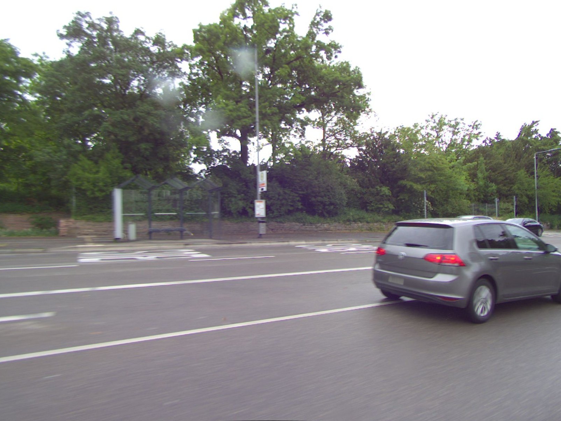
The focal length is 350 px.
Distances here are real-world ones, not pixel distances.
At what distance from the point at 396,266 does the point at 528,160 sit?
4799 cm

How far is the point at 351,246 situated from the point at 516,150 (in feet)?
159

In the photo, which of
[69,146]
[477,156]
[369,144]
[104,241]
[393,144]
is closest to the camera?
[104,241]

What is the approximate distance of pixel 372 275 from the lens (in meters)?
4.38

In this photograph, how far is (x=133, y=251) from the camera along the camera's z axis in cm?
1216

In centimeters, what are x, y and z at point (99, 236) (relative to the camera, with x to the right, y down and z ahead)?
(-918, 127, 1725)

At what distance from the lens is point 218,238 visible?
16.7 metres

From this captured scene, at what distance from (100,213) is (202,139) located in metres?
7.03

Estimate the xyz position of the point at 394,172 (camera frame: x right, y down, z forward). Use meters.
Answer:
(10.10, -3.18, 30.81)

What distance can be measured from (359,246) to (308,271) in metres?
4.48

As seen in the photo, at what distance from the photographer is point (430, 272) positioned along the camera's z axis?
4.35 m

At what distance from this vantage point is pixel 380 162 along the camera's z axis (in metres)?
31.2

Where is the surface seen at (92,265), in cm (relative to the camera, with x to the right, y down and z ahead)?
(-504, 142, 910)

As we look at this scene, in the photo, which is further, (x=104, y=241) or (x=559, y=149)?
(x=559, y=149)

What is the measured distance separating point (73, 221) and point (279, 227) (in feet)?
42.3

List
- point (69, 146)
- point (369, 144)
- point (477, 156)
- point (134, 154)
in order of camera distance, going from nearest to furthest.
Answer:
1. point (69, 146)
2. point (134, 154)
3. point (369, 144)
4. point (477, 156)

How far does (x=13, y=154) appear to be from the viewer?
2307 cm

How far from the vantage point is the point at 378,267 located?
4358 millimetres

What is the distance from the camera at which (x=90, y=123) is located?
19.5 m

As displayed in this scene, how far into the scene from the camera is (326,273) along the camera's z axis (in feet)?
16.5

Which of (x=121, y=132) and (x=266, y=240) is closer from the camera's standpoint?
(x=266, y=240)

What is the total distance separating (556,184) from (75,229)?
152 ft

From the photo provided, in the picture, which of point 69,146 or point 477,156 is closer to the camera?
point 69,146
